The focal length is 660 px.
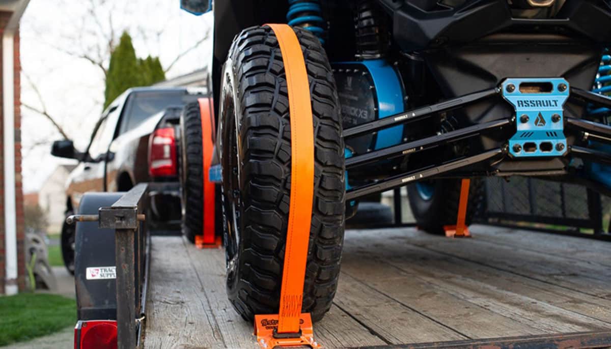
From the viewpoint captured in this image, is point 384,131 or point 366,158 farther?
point 384,131

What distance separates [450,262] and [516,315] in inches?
51.0

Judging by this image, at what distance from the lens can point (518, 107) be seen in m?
2.49

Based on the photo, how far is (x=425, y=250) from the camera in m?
4.14

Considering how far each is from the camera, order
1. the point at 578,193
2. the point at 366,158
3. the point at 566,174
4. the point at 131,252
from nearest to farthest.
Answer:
the point at 131,252 < the point at 366,158 < the point at 566,174 < the point at 578,193

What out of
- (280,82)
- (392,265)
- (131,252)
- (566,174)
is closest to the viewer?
(131,252)

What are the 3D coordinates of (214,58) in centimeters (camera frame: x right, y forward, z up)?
(-45, 325, 57)

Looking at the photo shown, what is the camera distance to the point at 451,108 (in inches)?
98.4

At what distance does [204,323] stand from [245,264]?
0.34m

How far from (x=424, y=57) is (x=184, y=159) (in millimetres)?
2300

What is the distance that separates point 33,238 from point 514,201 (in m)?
7.03

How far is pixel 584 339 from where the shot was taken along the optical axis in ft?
6.24

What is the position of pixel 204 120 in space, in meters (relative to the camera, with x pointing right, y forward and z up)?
(-0.70, 4.53, 0.37)

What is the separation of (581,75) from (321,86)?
1.24 meters

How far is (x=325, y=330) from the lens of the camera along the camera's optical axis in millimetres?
2150

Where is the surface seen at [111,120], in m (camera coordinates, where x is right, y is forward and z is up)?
(-2.16, 7.35, 0.60)

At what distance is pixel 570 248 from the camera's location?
396cm

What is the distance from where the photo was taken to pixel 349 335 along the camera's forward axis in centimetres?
208

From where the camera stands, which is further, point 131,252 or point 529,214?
point 529,214

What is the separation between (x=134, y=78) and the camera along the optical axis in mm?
20062

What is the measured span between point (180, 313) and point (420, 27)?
141 centimetres

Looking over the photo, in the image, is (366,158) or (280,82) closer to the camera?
(280,82)

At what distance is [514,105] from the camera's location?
8.20ft
